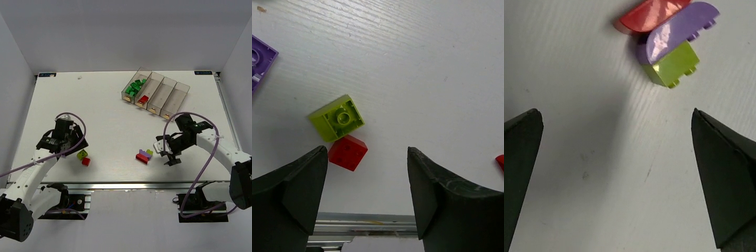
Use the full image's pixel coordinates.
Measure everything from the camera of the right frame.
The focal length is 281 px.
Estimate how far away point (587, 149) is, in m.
0.223
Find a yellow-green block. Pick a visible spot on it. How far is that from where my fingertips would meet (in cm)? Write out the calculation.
Where the fingertips would meet: pixel (615, 115), depth ≈ 14.9 cm
Yellow-green block: pixel (673, 65), depth ≈ 19.8 cm
Ahead = object depth - fingertip depth = 19.8 - 14.9 = 4.9 cm
Right of the fingertips ≈ 3.9 cm
Down from the fingertips ≈ -3.0 cm
Straight-line distance = sqrt(ahead^2 + right^2 + down^2) = sqrt(4.9^2 + 3.9^2 + (-3.0)^2) = 6.9 cm
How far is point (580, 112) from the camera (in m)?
0.219
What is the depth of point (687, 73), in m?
0.207
